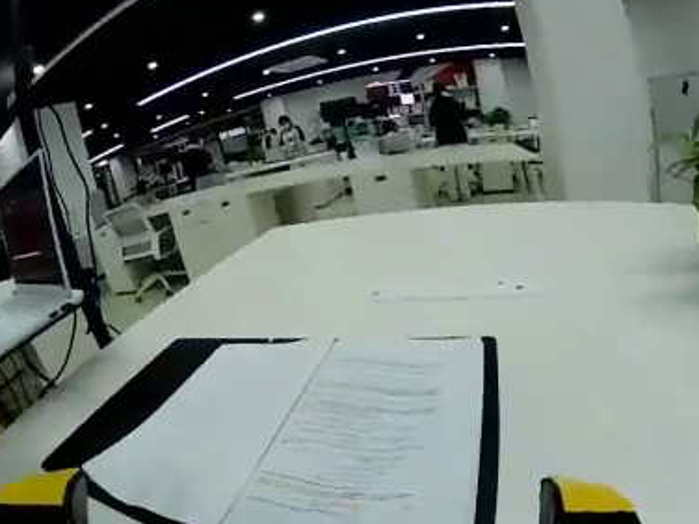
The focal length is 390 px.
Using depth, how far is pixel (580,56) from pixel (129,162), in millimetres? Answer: About 5895 millimeters.
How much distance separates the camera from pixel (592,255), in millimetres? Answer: I'd estimate 627 millimeters.
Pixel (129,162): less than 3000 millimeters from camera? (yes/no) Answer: no
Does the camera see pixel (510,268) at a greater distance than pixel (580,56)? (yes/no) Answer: no
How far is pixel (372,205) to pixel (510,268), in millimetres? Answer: It's about 1906 millimeters.
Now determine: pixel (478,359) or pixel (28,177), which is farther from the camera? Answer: It would be pixel (28,177).
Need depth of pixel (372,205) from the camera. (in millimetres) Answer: Roughly 2501 millimeters.
